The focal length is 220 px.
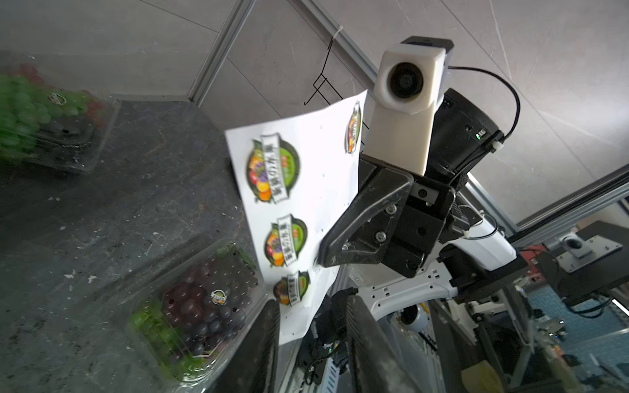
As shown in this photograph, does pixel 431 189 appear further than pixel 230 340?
No

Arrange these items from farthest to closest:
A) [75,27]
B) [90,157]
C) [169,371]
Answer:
[75,27] > [90,157] > [169,371]

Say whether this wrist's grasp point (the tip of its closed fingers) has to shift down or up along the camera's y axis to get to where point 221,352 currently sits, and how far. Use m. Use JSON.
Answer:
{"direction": "down", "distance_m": 0.182}

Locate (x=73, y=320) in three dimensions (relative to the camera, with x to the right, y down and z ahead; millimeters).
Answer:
(-320, 166, 292)

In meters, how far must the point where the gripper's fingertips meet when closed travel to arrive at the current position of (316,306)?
0.028

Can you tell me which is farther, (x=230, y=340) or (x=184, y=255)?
(x=184, y=255)

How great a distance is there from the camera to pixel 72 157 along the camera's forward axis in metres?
0.349

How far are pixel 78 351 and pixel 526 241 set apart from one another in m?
0.955

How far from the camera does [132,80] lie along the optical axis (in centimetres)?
59.2

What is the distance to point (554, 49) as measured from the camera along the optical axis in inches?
20.02

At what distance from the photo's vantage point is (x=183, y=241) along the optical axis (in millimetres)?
455

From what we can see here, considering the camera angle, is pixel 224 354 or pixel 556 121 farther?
pixel 556 121

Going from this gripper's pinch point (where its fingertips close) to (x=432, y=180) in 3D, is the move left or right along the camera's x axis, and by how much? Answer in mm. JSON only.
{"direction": "right", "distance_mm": 85}

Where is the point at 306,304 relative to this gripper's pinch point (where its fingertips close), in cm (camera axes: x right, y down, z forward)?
(-0.4, 0.4, 1.5)

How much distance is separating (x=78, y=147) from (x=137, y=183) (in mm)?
120

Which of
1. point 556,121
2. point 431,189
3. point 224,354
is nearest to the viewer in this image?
point 431,189

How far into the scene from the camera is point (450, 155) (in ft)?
0.671

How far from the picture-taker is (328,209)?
0.104m

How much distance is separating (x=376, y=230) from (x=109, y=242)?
0.447 m

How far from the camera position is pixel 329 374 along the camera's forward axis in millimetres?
497

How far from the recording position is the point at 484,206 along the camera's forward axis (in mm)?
626

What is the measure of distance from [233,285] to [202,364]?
10.7 centimetres

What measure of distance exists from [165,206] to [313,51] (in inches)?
22.34

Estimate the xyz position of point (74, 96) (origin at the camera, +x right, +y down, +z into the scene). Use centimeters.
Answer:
(-42.7, -15.1, 38.9)

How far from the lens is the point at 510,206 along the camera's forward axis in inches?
24.58

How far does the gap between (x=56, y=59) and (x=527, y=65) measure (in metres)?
1.040

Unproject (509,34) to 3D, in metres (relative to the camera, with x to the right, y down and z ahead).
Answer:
(0.470, -0.344, 0.525)
